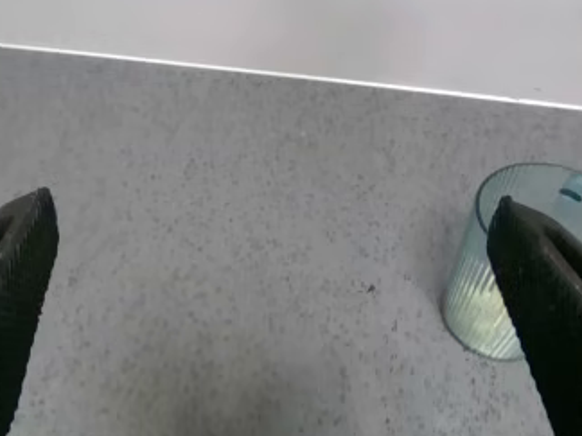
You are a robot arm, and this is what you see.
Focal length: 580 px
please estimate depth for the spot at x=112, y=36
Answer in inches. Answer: 23.0 inches.
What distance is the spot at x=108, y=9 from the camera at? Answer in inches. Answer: 22.2 inches.
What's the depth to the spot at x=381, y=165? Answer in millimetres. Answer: 512 millimetres.
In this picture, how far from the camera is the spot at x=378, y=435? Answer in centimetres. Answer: 36.0 centimetres.
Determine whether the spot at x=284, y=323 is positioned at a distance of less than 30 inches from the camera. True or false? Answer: True.
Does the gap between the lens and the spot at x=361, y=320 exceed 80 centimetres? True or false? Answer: False.
